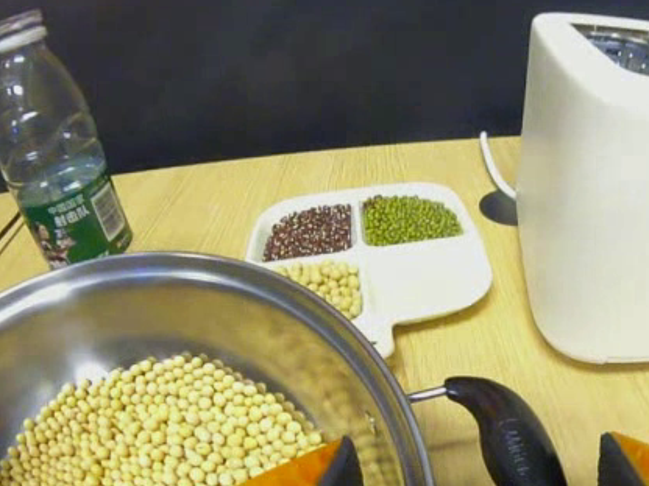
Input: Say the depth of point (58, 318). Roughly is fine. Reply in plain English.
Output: The range from the camera to point (58, 318) is 24 centimetres.
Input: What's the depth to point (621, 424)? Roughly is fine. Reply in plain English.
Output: The camera is separated from point (621, 424) by 19 centimetres.
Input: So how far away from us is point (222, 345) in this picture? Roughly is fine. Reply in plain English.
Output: Seen from the camera, point (222, 345) lies at a depth of 24 centimetres.
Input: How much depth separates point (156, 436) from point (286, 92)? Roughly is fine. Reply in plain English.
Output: With point (156, 436) set to zero depth, point (286, 92) sits at 34 centimetres.
